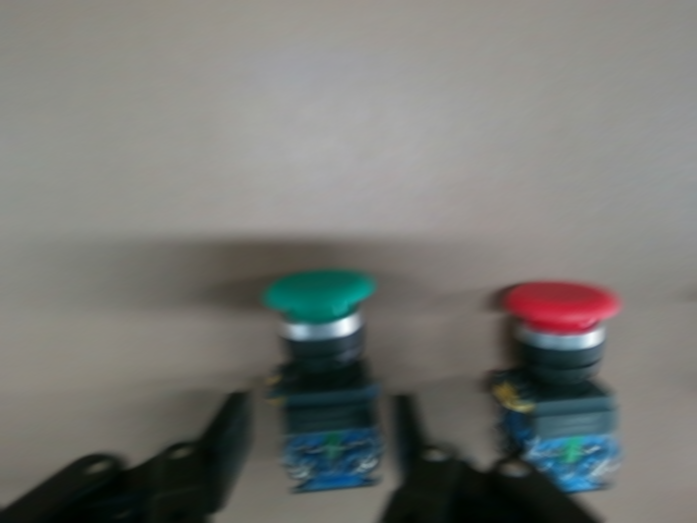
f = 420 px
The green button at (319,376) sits 0.020 m from the gripper's fingertips.
